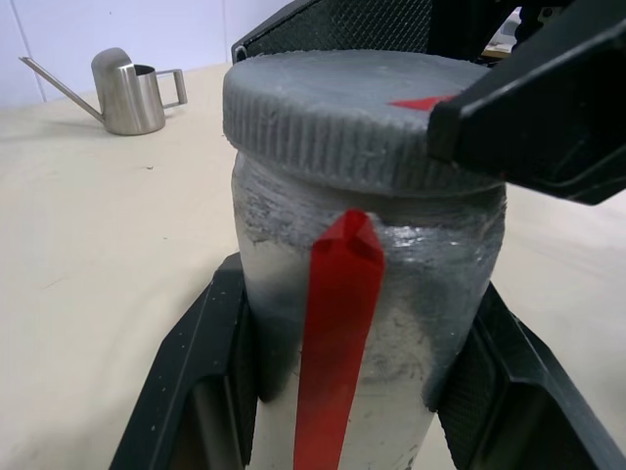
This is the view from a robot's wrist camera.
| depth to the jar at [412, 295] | 56 mm |
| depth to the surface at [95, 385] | 197 mm |
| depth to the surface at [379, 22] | 83 mm |
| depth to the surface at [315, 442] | 70 mm |
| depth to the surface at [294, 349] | 62 mm |
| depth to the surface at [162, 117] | 500 mm |
